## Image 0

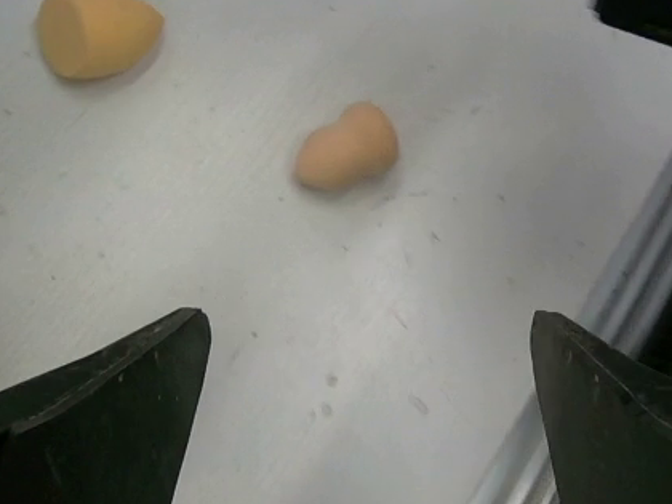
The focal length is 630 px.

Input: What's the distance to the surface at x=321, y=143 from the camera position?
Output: about 323 millimeters
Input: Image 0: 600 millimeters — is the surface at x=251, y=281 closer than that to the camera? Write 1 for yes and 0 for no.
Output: 1
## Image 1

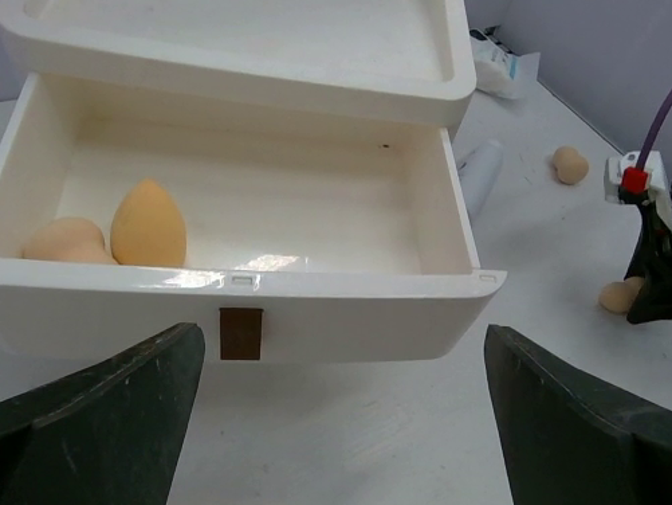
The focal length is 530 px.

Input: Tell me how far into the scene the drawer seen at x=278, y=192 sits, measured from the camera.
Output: about 363 millimeters
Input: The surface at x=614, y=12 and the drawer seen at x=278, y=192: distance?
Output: about 684 millimeters
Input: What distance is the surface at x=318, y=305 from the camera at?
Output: about 252 millimeters
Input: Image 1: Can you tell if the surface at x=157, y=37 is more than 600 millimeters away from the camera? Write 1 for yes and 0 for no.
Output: 0
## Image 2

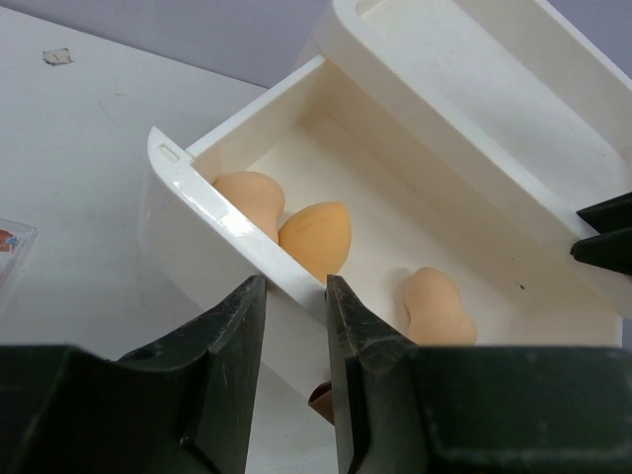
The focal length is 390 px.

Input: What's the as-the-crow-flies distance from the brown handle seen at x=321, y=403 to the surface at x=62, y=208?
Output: about 296 millimeters
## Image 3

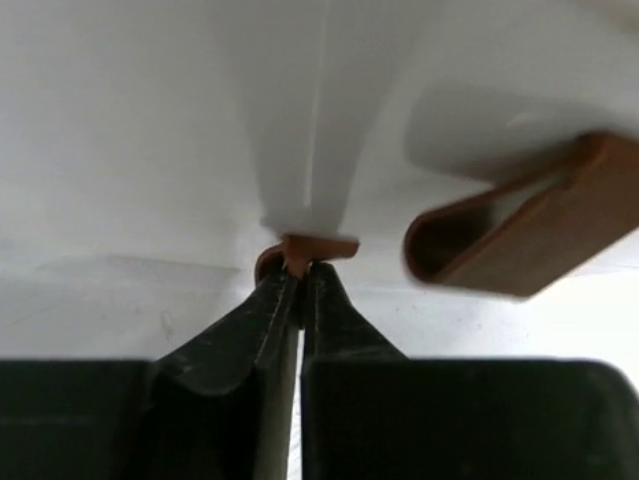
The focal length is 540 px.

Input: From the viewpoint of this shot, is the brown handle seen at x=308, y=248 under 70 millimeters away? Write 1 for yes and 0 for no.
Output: 0
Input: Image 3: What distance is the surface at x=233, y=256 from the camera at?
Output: about 167 millimeters
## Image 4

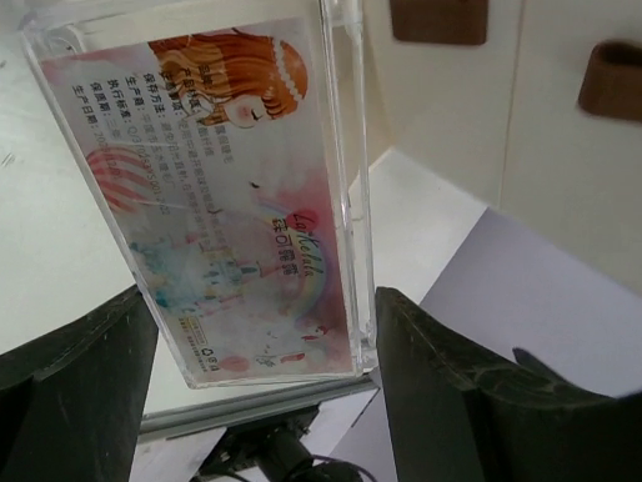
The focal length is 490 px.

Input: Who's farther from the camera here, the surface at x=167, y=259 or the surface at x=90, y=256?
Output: the surface at x=90, y=256
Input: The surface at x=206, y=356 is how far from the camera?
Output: about 142 millimeters
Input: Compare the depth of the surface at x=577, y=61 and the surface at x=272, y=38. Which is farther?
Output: the surface at x=577, y=61
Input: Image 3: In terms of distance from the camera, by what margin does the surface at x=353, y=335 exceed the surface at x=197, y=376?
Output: about 21 millimeters
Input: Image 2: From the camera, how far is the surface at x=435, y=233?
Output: about 273 millimeters
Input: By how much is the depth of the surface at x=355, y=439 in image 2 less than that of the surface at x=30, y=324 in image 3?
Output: 81 millimeters
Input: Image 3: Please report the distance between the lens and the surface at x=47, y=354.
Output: about 148 millimeters
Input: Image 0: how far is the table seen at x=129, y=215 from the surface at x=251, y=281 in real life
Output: about 68 millimeters
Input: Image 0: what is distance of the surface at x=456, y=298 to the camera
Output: about 360 millimeters
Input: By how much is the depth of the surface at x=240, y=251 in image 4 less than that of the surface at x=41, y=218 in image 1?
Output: 186 millimeters
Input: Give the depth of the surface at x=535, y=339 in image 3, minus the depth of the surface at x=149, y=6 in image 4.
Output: 152 millimeters
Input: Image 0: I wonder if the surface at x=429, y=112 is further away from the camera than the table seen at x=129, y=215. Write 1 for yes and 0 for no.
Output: 1
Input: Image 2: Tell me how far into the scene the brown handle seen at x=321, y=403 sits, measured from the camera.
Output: about 172 millimeters
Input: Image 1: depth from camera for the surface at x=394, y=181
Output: about 386 millimeters
